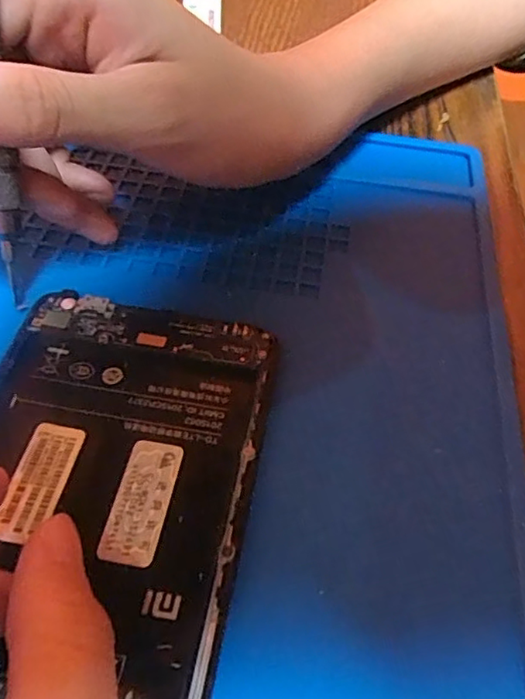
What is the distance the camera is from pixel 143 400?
0.162 meters

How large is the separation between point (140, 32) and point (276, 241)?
8.0 cm

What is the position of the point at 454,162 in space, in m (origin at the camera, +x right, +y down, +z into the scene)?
(0.079, -0.077, 0.245)

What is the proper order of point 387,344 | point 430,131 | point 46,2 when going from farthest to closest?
1. point 430,131
2. point 387,344
3. point 46,2

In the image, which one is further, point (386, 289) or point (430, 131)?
point (430, 131)

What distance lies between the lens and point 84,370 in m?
0.166

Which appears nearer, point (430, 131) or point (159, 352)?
point (159, 352)

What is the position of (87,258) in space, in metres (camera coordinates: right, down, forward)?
(-0.057, -0.030, 0.198)

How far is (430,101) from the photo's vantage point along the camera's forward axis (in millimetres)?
274

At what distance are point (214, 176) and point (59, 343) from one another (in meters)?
0.066

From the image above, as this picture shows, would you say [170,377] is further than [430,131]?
No

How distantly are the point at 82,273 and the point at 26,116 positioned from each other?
6.1 centimetres

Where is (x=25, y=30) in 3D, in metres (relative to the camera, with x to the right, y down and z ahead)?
(-0.058, -0.078, 0.147)

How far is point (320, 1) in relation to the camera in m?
0.338

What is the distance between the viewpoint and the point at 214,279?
19.5 centimetres

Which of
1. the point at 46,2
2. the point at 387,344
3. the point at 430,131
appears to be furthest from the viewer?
the point at 430,131

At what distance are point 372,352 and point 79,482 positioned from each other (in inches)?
3.55

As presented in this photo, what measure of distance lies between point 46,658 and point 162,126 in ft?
0.400

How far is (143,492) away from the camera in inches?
5.71

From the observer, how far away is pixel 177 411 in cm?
16.0

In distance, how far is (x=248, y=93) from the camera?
0.564ft

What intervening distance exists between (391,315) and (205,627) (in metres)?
0.108

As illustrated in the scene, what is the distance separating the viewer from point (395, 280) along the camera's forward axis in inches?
7.92
